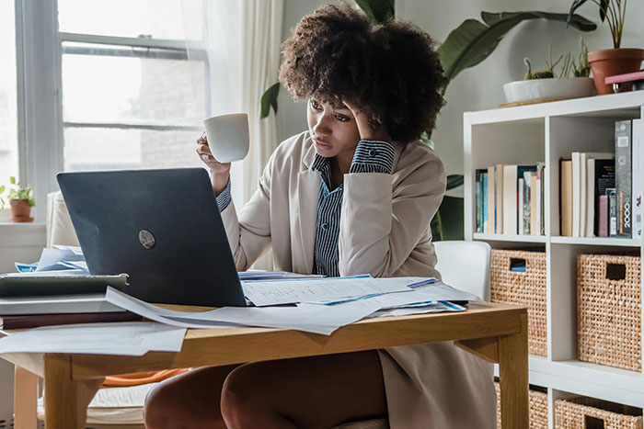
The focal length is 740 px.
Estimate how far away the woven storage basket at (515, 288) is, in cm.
241.2
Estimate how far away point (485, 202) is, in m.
2.580
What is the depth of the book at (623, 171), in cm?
212.1
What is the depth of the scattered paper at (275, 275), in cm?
124.4
